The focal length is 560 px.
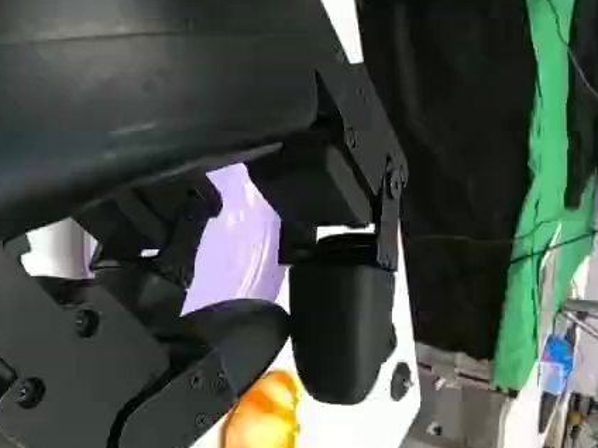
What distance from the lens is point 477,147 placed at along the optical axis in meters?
0.92

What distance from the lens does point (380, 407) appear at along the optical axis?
0.71m

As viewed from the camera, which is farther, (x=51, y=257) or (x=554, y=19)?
(x=554, y=19)

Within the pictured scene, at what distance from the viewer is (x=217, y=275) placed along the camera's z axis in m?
0.42

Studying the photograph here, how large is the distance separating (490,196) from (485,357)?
1.057 feet

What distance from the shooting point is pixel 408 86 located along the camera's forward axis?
0.96 m

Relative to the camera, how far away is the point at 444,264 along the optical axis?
1025 mm

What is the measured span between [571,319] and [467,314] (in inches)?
25.04

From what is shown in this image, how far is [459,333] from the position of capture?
3.454ft

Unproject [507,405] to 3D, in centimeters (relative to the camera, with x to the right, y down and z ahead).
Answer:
(43.2, 37.8, 110.8)

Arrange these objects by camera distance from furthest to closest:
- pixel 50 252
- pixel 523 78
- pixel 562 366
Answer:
pixel 562 366, pixel 523 78, pixel 50 252

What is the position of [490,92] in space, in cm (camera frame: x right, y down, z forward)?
(30.7, -21.2, 89.5)

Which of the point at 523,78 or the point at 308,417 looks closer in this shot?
the point at 308,417

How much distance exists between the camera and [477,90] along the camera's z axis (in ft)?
2.98

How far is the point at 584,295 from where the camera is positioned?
1959 millimetres

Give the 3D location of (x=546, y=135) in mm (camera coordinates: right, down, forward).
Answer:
(410, -147, 914)

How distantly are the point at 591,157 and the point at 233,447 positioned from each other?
1.10m

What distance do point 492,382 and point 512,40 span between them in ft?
2.07

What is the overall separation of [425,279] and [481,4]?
487mm

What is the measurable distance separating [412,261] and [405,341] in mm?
328

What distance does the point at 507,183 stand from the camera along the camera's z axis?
917mm

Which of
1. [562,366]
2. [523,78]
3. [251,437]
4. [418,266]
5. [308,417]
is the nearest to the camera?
[251,437]

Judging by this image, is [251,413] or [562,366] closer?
[251,413]
